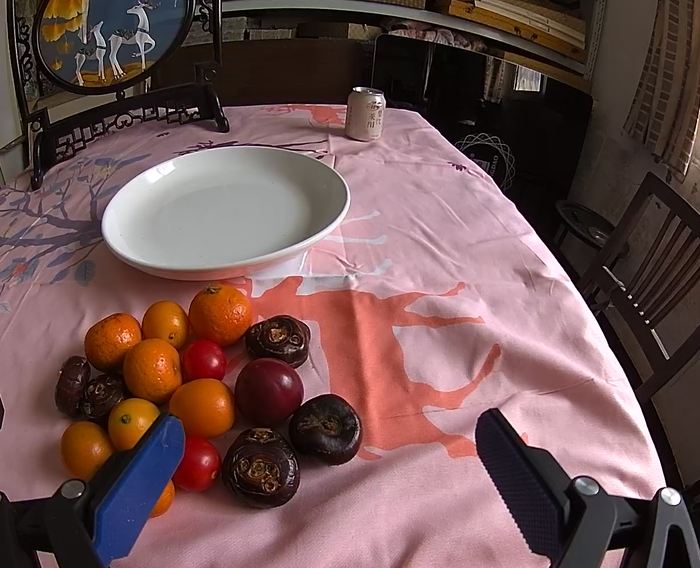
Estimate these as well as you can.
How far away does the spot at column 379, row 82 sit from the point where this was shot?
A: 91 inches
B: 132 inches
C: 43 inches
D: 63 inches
C
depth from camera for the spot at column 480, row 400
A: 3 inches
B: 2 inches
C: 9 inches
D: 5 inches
C
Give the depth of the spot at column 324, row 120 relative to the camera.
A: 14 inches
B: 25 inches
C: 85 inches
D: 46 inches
B
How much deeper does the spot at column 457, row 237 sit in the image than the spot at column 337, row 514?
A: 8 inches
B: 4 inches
A
